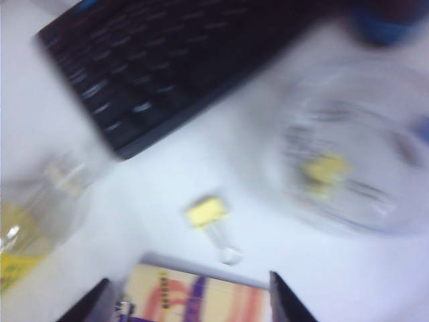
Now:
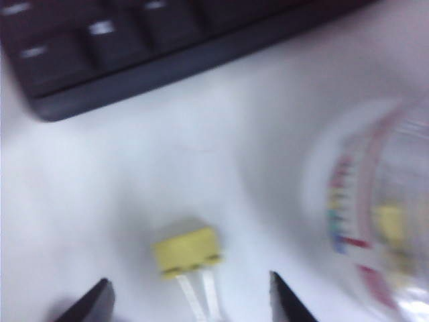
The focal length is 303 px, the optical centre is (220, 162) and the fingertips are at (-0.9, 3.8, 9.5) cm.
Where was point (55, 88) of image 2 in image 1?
[126, 141]
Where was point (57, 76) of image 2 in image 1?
[126, 135]
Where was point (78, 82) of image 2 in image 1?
[136, 136]
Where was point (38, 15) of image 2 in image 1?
[113, 108]
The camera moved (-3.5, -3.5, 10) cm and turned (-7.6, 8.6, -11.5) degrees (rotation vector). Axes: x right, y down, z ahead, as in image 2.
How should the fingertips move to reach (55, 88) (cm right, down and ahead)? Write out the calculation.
In image 1: (126, 141)
Lens distortion: small
Without the rotation = (126, 141) rotated by (7.6, -8.6, 11.5) degrees = (82, 73)
Parallax in x = 82 - 55 = 27 px
Pixels from centre = 82 - 220 = -138 px
Depth = (focal length · move right - pixels from centre · move ahead) / parallax = (303 · (-3.5) - (-138) · 10) / 27 = (-1060.5 - (-1380)) / 27 = 319.5 / 27 = 11.8 cm
Right of the camera = (x - centre x) · depth / focal length = (55 - 220) · 11.8 / 303 = -6.4 cm
Down from the camera = (y - centre y) · depth / focal length = (88 - 162) · 11.8 / 303 = -2.9 cm
Offset = (right, down, depth) - fingertips = (-6.4, -2.9, 11.8) - (-0.9, 3.8, 9.5) = (-5.5, -6.7, 2.3) cm
Between the fingers? no
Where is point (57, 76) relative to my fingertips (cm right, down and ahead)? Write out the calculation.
In image 1: (126, 135)
Lens distortion: small
Without the rotation = (126, 135) rotated by (7.6, -8.6, 11.5) degrees = (83, 66)
Parallax in x = 83 - 57 = 26 px
Pixels from centre = 83 - 220 = -137 px
Depth = (focal length · move right - pixels from centre · move ahead) / parallax = (303 · (-3.5) - (-137) · 10) / 26 = (-1060.5 - (-1370)) / 26 = 309.5 / 26 = 11.9 cm
Right of the camera = (x - centre x) · depth / focal length = (57 - 220) · 11.9 / 303 = -6.4 cm
Down from the camera = (y - centre y) · depth / focal length = (76 - 162) · 11.9 / 303 = -3.4 cm
Offset = (right, down, depth) - fingertips = (-6.4, -3.4, 11.9) - (-0.9, 3.8, 9.5) = (-5.5, -7.2, 2.4) cm
Between the fingers? no
